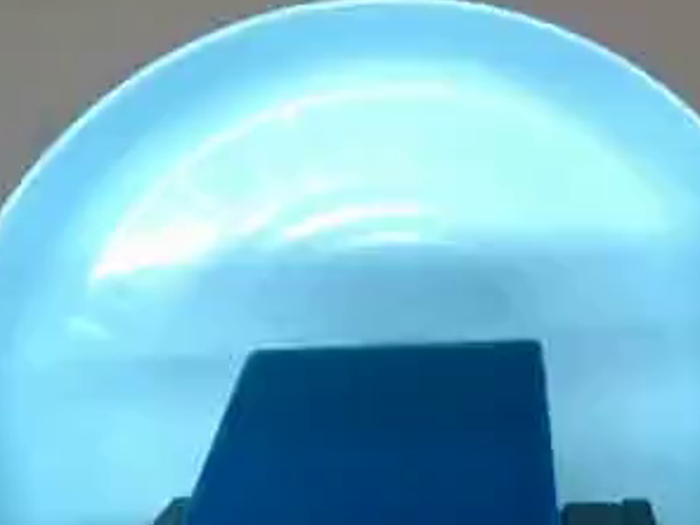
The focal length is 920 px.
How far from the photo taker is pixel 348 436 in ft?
0.439

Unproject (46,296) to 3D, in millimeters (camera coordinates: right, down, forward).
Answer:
(-63, 7, 200)

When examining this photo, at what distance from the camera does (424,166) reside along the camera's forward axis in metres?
0.206

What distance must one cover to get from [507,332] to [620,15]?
3.16 inches

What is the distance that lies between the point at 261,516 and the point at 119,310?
0.309 feet

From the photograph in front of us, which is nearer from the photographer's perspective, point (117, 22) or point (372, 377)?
point (372, 377)

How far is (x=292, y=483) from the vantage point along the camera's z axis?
0.125 m

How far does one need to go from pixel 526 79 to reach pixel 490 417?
0.092 meters

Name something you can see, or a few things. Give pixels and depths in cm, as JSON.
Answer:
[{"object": "blue plate", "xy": [384, 147], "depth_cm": 20.6}]

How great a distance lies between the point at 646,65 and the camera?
211 mm

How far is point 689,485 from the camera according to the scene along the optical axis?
0.205m

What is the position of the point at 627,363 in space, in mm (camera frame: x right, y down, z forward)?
(64, 23, 206)

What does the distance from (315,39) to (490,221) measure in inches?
2.19

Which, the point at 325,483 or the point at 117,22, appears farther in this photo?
the point at 117,22

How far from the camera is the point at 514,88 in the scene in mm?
201

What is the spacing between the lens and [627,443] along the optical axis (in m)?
0.206

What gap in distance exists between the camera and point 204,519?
0.120 m
